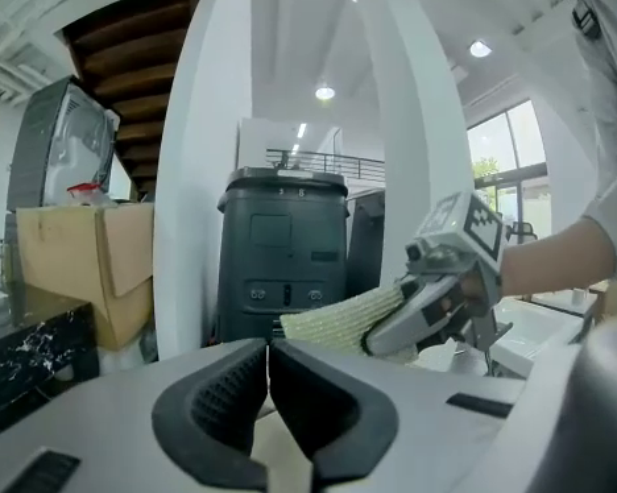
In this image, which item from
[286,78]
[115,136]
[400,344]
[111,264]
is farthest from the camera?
[286,78]

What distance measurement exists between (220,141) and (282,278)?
1.012m

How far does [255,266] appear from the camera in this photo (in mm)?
768

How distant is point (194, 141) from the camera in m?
0.698

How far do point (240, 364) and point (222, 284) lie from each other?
796 mm

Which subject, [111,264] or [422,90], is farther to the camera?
[422,90]

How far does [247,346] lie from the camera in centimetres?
9.3

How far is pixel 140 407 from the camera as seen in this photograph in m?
0.037

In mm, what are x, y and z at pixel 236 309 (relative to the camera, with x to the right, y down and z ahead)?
(-289, 262, 764)

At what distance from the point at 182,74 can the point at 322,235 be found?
3.061ft

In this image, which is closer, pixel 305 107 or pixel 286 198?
pixel 286 198

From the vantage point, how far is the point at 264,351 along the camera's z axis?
0.322 feet

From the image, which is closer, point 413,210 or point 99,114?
point 413,210

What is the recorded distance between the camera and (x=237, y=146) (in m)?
1.789

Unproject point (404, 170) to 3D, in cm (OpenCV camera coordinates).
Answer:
(34.3, -26.1, 66.6)

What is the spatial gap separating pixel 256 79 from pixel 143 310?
472.6cm

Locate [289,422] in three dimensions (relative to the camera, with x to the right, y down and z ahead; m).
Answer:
(-0.006, 0.095, 0.088)

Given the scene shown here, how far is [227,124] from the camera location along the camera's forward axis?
127.9 centimetres

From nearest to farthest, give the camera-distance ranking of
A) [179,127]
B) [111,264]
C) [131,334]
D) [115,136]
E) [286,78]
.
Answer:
[111,264] → [131,334] → [179,127] → [115,136] → [286,78]

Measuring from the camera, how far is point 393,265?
0.721 m

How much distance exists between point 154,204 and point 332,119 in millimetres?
4611

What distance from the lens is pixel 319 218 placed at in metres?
0.828

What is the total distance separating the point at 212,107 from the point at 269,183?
65.3cm
